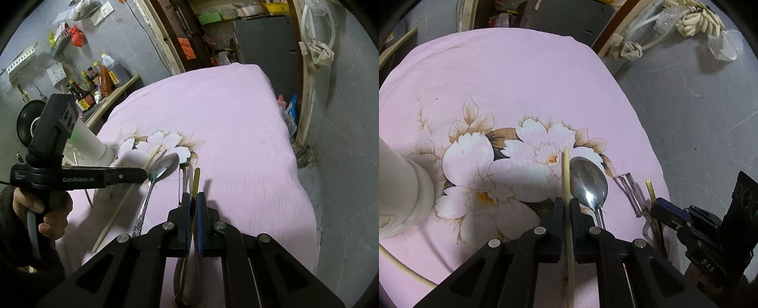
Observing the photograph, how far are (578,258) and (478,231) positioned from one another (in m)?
0.079

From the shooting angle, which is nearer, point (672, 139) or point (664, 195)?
point (664, 195)

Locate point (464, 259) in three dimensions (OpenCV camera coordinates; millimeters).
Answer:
(-83, 81, 71)

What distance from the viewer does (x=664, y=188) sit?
0.650ft

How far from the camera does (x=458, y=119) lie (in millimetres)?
113

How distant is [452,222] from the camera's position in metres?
0.080

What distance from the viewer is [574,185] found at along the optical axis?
134mm

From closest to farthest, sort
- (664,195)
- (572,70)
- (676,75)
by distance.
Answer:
(664,195) → (572,70) → (676,75)

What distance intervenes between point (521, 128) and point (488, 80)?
8.3cm

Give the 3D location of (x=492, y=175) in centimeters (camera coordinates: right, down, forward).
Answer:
(-6.3, 1.6, 10.9)

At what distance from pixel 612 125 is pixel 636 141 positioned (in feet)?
0.161

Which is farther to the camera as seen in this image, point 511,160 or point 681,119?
point 681,119

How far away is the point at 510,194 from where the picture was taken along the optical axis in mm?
109

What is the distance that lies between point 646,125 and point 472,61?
0.740 metres

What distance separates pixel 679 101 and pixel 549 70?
596mm

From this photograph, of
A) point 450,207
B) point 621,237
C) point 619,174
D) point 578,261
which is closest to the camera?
point 578,261

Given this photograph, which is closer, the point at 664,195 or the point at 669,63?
the point at 664,195

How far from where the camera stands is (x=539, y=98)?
0.543 feet

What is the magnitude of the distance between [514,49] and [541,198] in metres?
0.233

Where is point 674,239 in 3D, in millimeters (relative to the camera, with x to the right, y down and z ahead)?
(147, 111, 135)

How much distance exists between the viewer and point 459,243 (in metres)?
0.075

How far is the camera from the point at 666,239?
0.139 metres

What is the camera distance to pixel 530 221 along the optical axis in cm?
10.5
